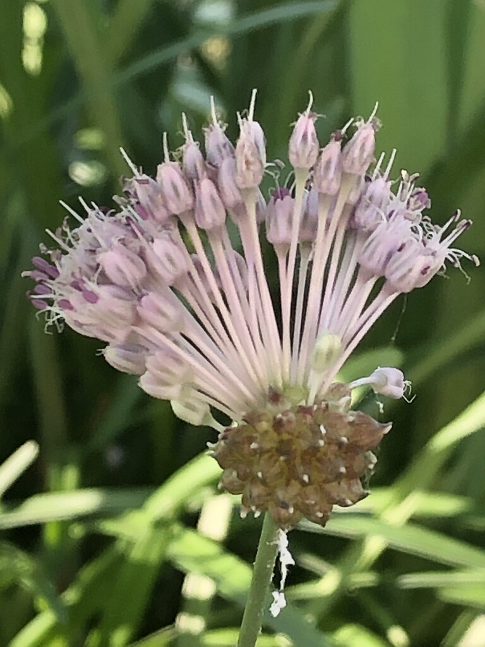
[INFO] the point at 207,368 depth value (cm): 13.5
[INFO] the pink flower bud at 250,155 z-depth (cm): 13.6
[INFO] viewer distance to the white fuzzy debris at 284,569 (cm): 14.6
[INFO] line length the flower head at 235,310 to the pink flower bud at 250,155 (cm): 1.6
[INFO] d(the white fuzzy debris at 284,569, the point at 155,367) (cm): 2.9
